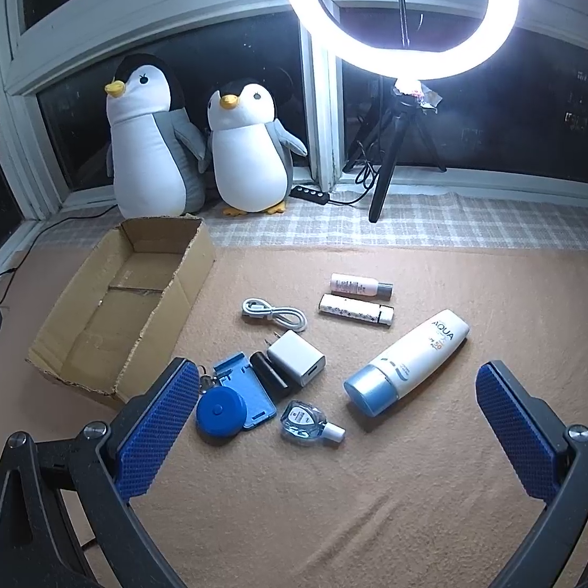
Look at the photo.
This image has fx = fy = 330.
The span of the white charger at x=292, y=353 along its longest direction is 2.0 inches.
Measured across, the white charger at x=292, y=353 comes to 1.4 inches.
